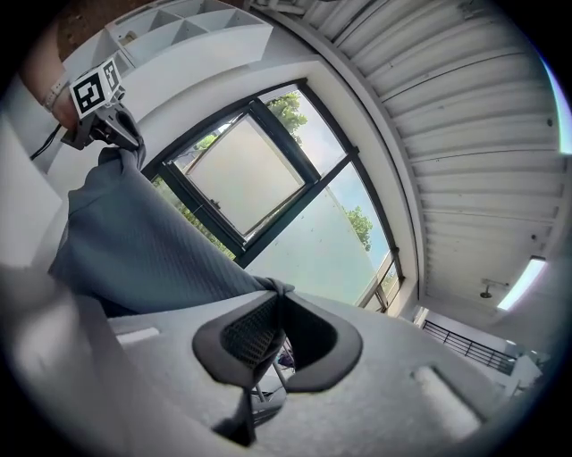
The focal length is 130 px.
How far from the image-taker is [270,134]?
0.957 m

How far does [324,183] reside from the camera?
1.095 meters

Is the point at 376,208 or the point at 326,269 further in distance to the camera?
the point at 376,208

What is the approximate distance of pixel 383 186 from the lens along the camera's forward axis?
1309 mm

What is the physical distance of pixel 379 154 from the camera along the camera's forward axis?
1.086 meters

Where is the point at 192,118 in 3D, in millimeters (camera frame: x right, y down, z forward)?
(-562, -671, 612)

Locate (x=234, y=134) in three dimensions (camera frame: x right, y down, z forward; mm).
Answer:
(-401, -761, 960)

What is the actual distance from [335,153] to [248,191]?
3.091ft

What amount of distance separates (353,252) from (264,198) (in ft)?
3.784

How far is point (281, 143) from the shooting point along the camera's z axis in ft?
3.184

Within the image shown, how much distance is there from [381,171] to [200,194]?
5.511ft

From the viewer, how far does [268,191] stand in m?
1.103

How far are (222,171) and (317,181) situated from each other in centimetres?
78.4

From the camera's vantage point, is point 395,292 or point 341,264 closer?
point 341,264

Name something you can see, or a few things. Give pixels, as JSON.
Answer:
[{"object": "garment", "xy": [134, 242]}]

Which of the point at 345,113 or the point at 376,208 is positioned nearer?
the point at 345,113

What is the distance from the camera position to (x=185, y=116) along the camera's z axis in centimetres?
55.4

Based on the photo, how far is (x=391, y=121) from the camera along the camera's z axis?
2.988 ft
